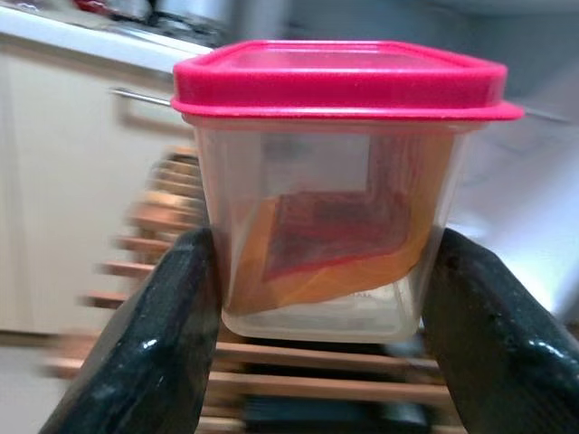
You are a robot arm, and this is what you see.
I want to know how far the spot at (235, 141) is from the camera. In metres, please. 0.069 metres
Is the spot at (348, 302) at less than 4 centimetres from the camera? no
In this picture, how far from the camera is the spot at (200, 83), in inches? 2.5 inches
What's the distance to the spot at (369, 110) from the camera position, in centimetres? 6.3 centimetres
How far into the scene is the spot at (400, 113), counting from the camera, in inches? 2.5 inches
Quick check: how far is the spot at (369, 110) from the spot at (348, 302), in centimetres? 5.1 centimetres
